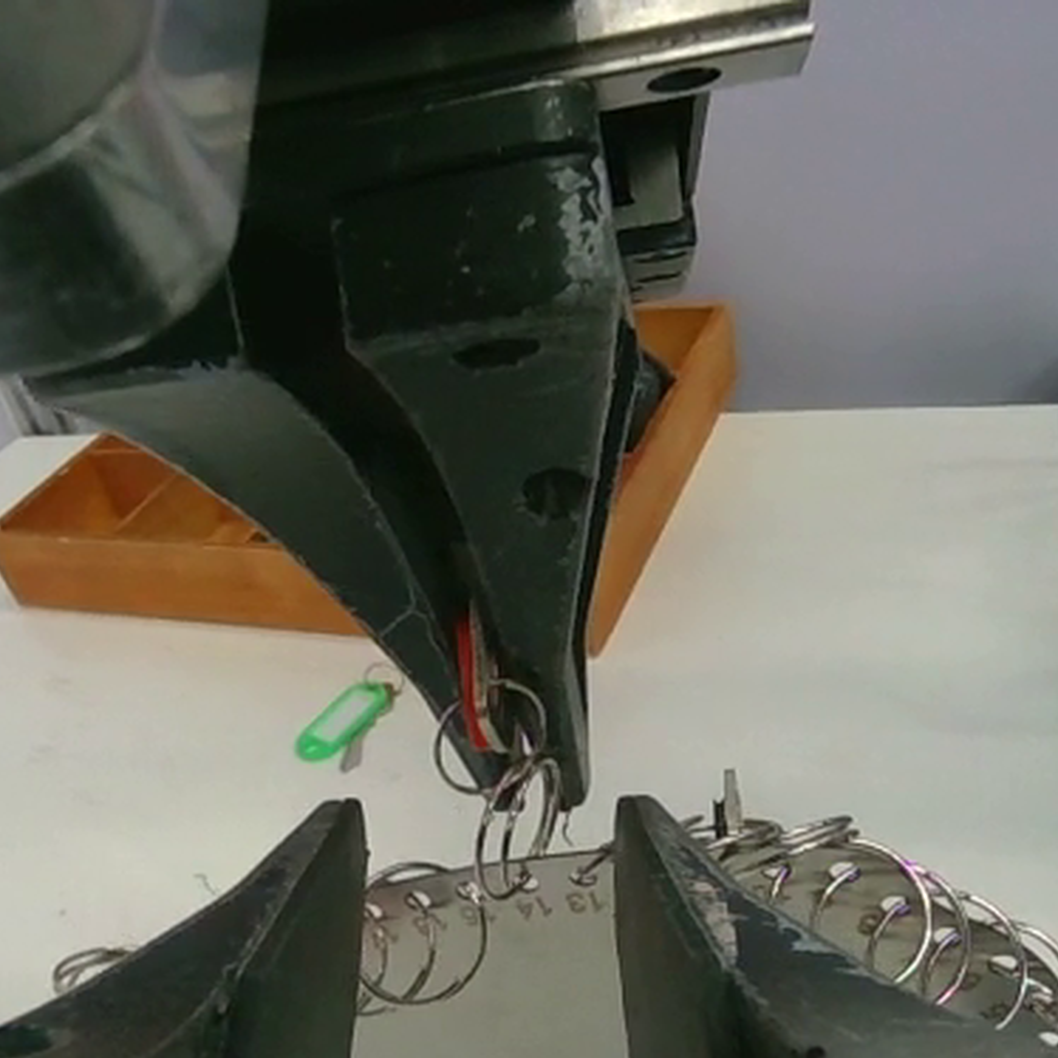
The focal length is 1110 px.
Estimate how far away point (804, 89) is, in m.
0.563
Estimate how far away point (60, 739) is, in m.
0.515
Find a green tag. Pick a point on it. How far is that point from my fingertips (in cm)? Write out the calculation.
Where the fingertips would meet: at (486, 820), depth: about 14.9 cm
Green tag: at (363, 700), depth: about 48.6 cm
Ahead = object depth - fingertip depth = 48.6 - 14.9 = 33.7 cm
Right of the fingertips: about -5.9 cm
Down from the fingertips: about -0.9 cm
Distance = sqrt(ahead^2 + right^2 + down^2) = sqrt(33.7^2 + (-5.9)^2 + (-0.9)^2) = 34.2 cm
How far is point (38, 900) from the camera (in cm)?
43.3
